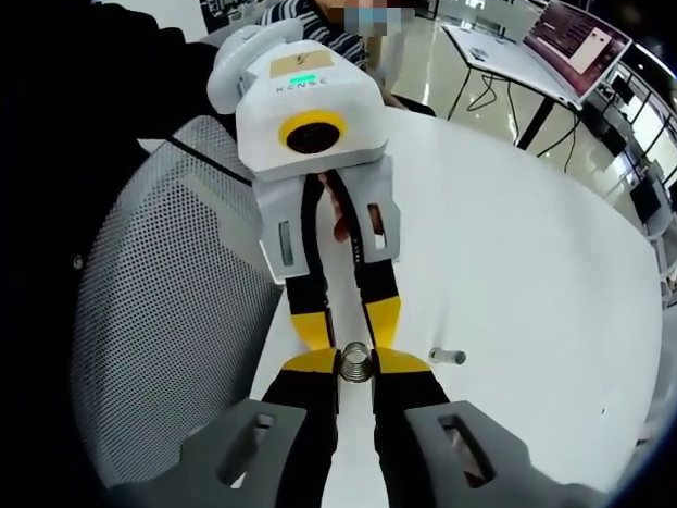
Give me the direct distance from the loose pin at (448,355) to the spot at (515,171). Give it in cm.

~33.4 centimetres

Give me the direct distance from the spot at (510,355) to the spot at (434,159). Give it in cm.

~28.7 centimetres

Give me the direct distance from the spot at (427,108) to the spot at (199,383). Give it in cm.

~107.7 centimetres

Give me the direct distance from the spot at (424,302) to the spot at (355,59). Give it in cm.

~60.9 centimetres

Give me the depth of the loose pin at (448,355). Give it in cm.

~17.0 centimetres

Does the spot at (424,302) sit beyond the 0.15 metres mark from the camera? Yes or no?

Yes

